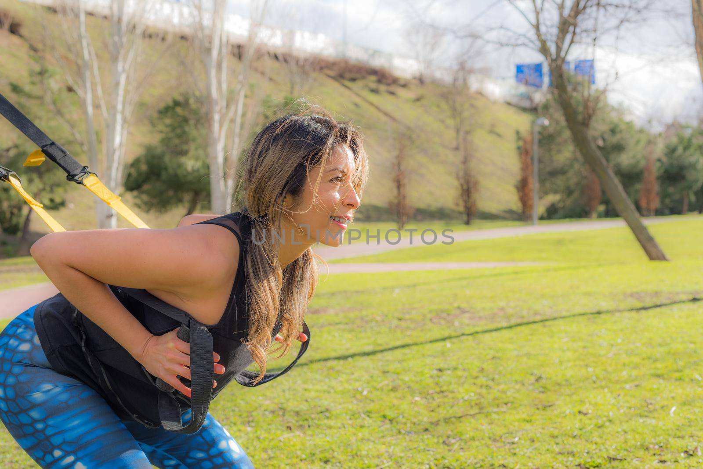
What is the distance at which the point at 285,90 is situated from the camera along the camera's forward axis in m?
43.8

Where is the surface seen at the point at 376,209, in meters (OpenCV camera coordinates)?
(1.64, -1.67, 38.03)

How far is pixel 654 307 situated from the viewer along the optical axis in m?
7.27

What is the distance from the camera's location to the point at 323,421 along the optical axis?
4.06m

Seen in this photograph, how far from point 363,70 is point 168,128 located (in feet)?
120

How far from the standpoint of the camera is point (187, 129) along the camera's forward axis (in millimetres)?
24922

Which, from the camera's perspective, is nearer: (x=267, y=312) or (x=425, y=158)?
(x=267, y=312)

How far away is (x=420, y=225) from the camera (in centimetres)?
3388

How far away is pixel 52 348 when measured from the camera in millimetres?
1538

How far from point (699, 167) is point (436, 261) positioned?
3279 cm

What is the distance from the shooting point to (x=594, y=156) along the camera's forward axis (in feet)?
40.8

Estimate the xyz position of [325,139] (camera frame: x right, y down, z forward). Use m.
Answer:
(-0.07, -0.26, 1.59)

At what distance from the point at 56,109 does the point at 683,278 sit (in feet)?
57.3

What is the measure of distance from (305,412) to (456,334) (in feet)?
8.43

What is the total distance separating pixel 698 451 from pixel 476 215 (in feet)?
131

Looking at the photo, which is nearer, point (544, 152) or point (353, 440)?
point (353, 440)

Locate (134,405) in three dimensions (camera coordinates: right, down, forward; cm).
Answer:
(-60, 47, 158)

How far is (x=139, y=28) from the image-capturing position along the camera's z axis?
51.3ft

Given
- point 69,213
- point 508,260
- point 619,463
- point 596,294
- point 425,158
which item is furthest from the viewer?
point 425,158

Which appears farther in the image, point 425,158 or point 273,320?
point 425,158

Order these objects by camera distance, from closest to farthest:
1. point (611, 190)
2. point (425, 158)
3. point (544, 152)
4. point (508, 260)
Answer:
point (611, 190), point (508, 260), point (544, 152), point (425, 158)

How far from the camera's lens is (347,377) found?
16.6ft

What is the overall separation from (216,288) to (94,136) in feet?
56.2
